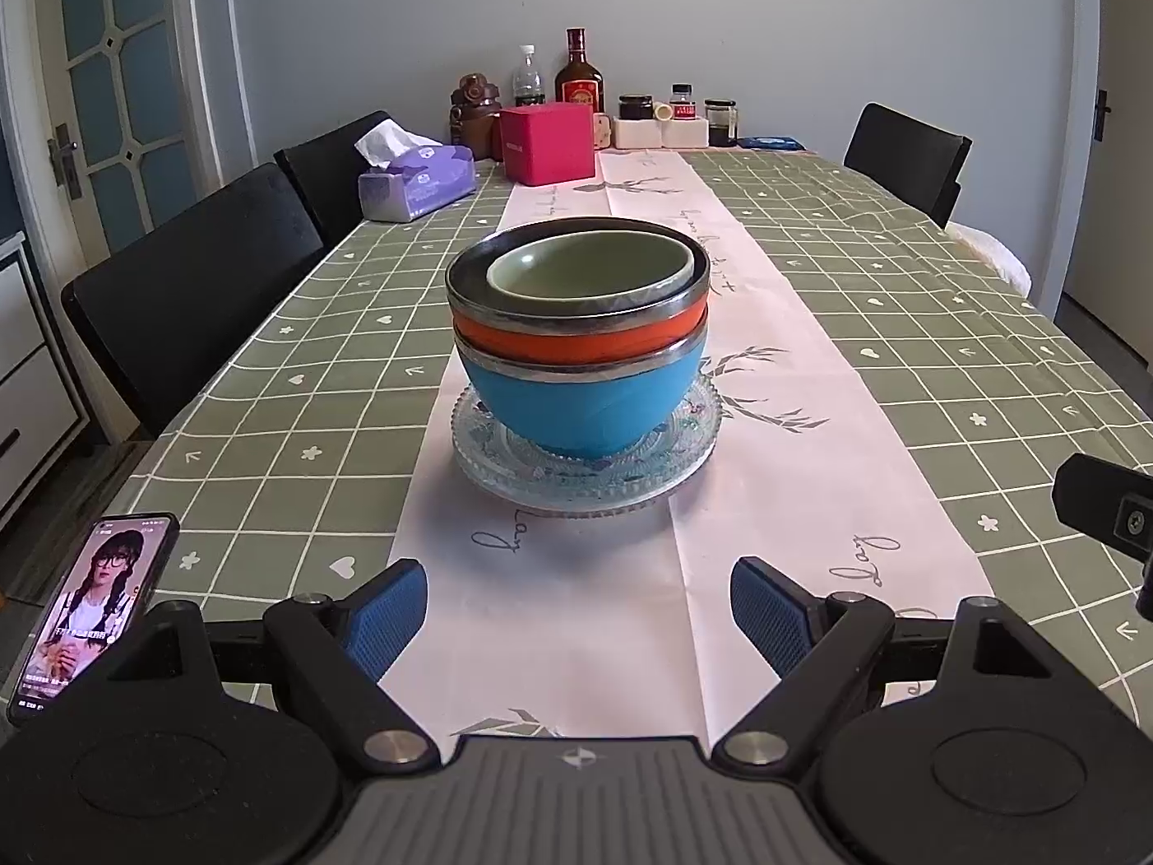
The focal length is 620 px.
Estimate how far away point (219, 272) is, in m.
0.550
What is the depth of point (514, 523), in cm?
31.4
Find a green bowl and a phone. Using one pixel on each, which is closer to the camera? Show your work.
Green bowl: at (595, 272), depth ≈ 31.1 cm
Phone: at (111, 579), depth ≈ 27.1 cm
Compare the depths: 27.1 < 31.1
Closer to the camera: phone
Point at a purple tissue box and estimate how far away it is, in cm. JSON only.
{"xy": [421, 179], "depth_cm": 78.2}
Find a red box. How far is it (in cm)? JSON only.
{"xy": [544, 141], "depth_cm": 87.3}
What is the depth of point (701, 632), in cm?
25.2
